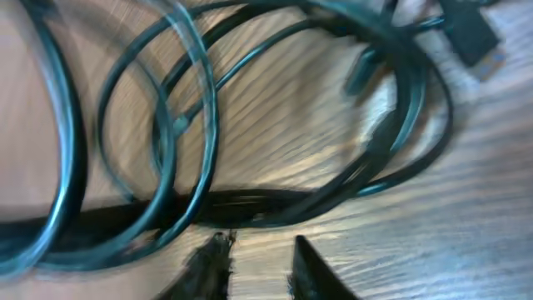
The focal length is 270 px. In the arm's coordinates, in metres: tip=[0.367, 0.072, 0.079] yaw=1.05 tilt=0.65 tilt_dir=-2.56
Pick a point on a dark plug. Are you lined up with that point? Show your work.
Dark plug: pixel (470, 34)
Going straight down, the gripper lands at: (344, 187)
Error right in the picture ≈ 0.055 m
Error up in the picture ≈ 0.082 m
Picture right, in the arm's axes = (cos(yaw), sin(yaw)) = (cos(1.05), sin(1.05)) = (0.498, 0.867)
Picture up, in the arm's axes = (-sin(yaw), cos(yaw)) = (-0.867, 0.498)
Move = error right × picture right + error up × picture up = 0.055 × (0.498, 0.867) + 0.082 × (-0.867, 0.498) = (-0.044, 0.089) m
Goal = tip + move = (0.367, 0.072) + (-0.044, 0.089) = (0.323, 0.161) m
Distance to move = √((-0.044)² + 0.089²) = 0.099 m
Lined up (within 0.02 m)? 0.099 ≥ 0.02, so no
